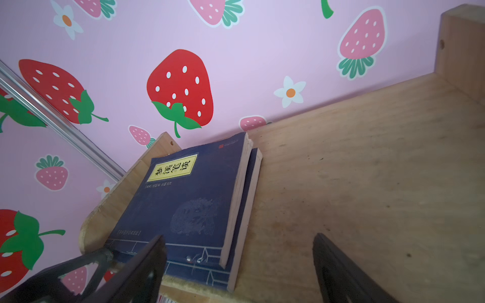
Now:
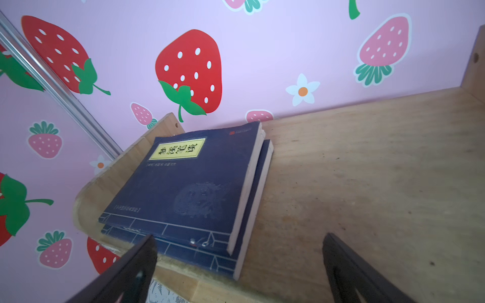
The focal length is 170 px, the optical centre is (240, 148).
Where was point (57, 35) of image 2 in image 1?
[53, 73]
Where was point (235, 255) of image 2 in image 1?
[228, 268]
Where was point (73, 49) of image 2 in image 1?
[69, 84]
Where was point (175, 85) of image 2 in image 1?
[168, 104]
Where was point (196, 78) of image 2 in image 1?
[187, 94]
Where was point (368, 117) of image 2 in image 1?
[349, 113]
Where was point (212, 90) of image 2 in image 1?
[203, 103]
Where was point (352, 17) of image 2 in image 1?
[326, 16]
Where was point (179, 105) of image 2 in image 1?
[174, 122]
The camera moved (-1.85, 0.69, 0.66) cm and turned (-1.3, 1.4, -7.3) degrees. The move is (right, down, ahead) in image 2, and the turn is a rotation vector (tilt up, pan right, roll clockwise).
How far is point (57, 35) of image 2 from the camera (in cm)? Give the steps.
Match in image 1: (53, 73)
Lens distortion: small, but non-square pixels can throw off triangulation
Estimated depth ≈ 41.7 cm
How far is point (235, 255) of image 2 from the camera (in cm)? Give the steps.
Match in image 1: (228, 268)
Lens distortion: small, but non-square pixels can throw off triangulation
Estimated depth ≈ 12.1 cm
